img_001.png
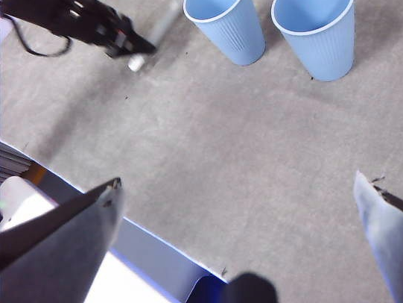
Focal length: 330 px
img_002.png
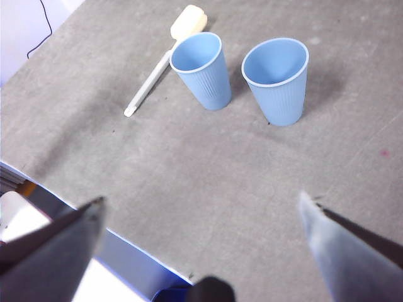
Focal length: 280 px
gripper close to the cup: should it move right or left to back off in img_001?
left
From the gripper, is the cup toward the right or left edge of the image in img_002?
right
